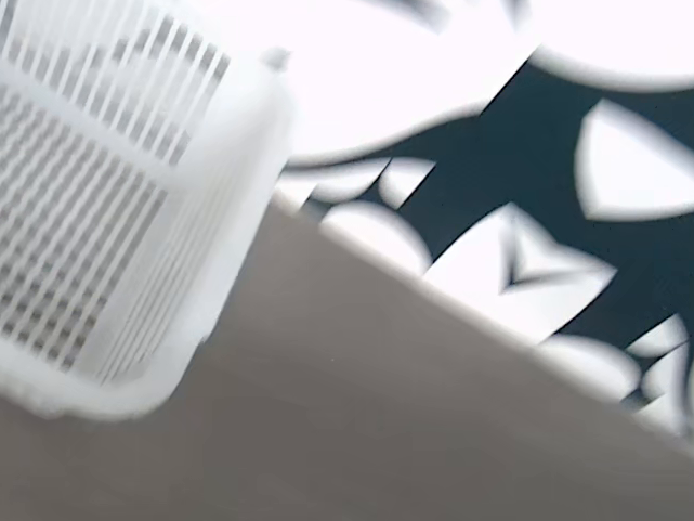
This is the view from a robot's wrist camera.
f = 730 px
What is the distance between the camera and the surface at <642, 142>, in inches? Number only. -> 21.3
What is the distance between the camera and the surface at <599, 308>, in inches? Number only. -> 25.2
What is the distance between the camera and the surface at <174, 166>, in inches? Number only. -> 20.2
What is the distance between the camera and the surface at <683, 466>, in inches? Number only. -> 26.3
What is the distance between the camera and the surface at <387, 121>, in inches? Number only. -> 21.9
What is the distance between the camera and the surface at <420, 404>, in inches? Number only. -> 21.3
